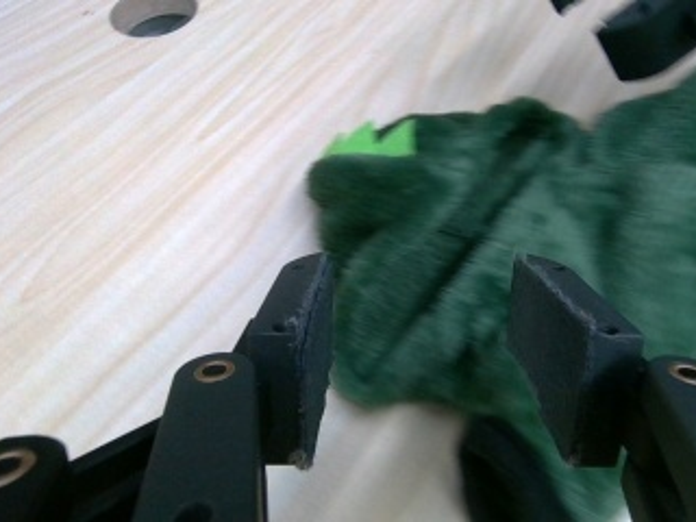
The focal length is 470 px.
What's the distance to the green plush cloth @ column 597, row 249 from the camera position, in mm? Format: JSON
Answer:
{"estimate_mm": 150}
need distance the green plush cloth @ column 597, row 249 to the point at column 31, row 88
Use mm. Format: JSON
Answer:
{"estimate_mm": 281}
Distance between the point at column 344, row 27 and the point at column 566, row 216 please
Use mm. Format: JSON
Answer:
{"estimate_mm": 181}
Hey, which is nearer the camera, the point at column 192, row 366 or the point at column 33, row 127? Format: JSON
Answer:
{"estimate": "point at column 192, row 366"}
